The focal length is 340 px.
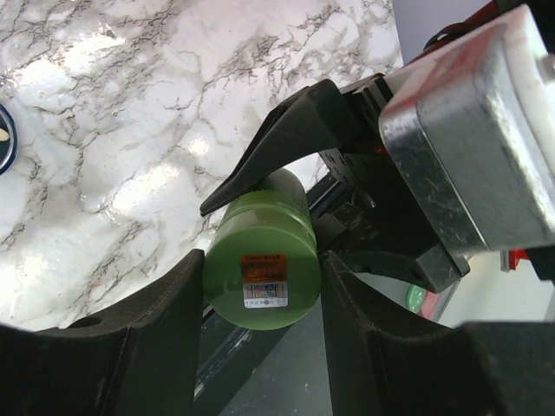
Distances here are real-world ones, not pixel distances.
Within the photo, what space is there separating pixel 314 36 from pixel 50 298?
1.468 feet

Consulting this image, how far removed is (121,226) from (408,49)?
60.7 cm

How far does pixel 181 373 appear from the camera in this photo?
95mm

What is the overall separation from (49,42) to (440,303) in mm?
977

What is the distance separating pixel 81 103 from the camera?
293 mm

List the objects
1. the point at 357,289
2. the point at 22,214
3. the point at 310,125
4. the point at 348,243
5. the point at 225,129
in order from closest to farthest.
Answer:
the point at 357,289, the point at 310,125, the point at 348,243, the point at 22,214, the point at 225,129

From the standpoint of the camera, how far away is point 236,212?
150 millimetres

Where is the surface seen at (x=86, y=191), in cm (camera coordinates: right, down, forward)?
(-17.5, -1.9, 30.5)

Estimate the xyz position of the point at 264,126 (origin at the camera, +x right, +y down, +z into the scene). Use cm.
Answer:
(-0.9, -5.1, 20.3)

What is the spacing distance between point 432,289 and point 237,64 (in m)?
0.349

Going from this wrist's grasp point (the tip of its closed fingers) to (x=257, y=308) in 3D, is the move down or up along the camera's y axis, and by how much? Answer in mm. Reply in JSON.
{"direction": "down", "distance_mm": 21}

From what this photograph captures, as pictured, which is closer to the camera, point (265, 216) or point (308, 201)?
point (265, 216)

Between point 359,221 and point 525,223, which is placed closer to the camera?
point 525,223

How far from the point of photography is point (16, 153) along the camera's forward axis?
258 mm

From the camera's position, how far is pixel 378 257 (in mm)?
154

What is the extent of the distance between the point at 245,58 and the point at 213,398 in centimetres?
42.7

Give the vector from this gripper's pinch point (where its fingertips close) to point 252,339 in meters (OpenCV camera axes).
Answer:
(-0.031, 0.157, 0.320)

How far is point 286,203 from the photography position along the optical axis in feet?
0.526

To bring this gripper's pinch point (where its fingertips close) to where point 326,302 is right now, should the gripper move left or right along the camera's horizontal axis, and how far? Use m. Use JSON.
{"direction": "right", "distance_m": 0.022}

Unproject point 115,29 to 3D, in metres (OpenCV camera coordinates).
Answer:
(-0.148, -0.166, 0.304)

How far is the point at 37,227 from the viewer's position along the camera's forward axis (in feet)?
0.930

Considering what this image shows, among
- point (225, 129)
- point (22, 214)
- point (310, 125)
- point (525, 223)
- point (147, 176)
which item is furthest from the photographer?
point (225, 129)

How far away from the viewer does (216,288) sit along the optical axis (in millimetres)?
137

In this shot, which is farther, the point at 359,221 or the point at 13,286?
the point at 13,286

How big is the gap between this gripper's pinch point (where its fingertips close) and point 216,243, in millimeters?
26

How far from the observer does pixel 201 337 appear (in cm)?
11.8

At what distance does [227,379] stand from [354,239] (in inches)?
14.16
